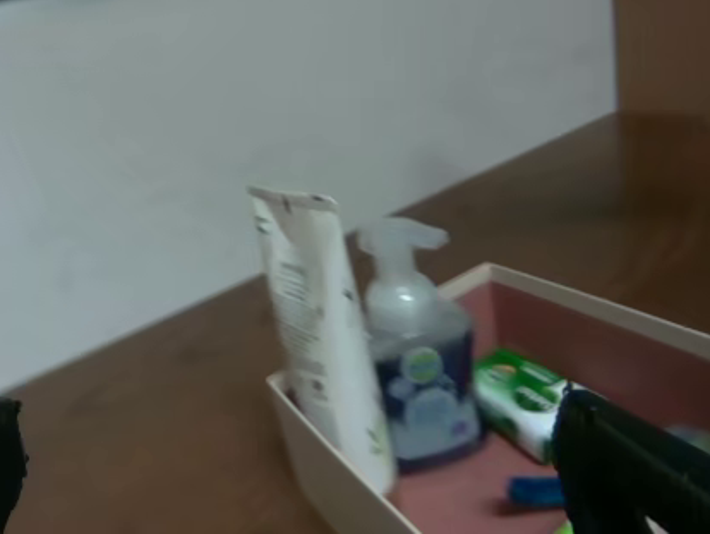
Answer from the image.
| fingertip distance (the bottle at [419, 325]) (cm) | 25.0 |
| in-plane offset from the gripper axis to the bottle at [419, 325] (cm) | right: 8.4 and down: 12.5 |
